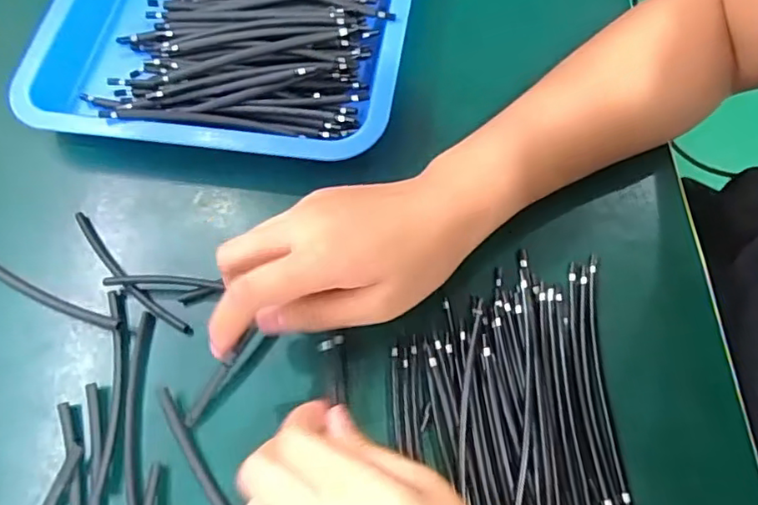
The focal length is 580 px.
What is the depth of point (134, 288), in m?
0.36
